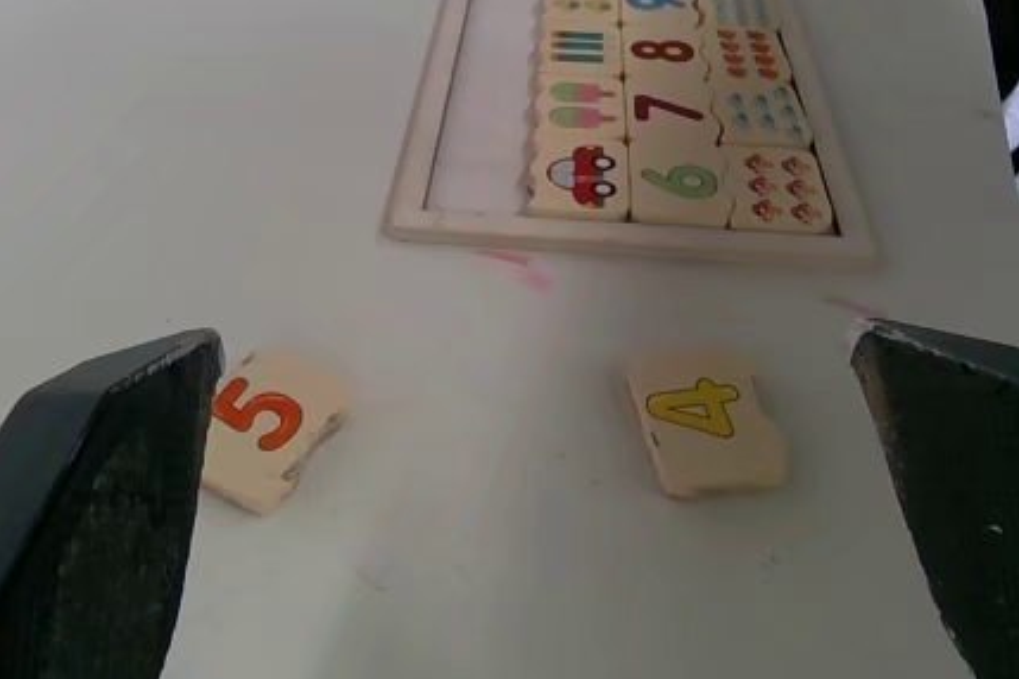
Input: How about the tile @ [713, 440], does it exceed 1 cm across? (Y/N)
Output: Y
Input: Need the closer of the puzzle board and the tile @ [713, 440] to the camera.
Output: tile
